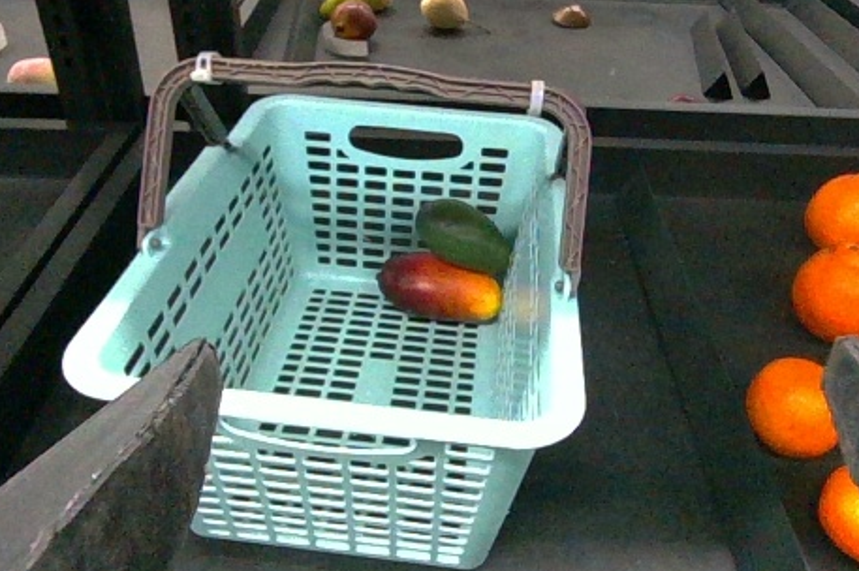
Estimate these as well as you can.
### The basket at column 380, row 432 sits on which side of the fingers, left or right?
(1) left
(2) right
1

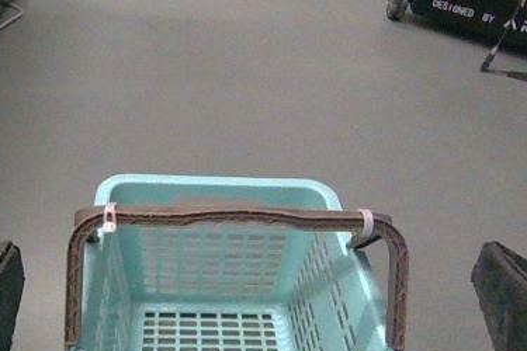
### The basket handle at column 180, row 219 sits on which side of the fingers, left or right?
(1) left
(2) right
1

